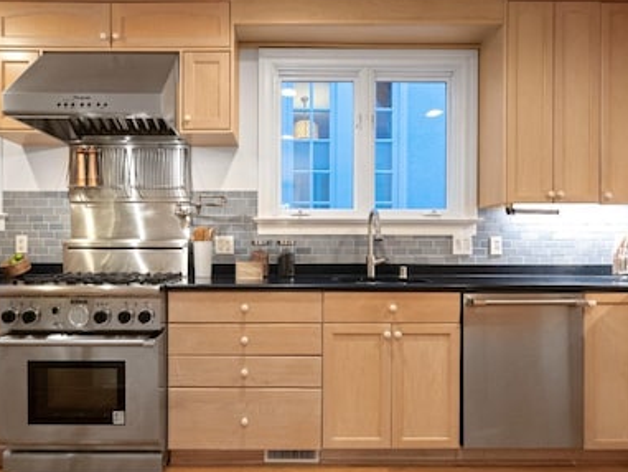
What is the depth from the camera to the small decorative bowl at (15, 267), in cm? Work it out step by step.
Opposite edges: (0, 271), (32, 264)
Real size across the line of sight ~ 18.3 cm
Size in the image = sqrt((32 - 0)**2 + (271 - 264)**2) = 33 px
Focal length ~ 570 px
Depth = focal length * real size / size in the image = 570 * 18.3 / 33 = 316.1 cm
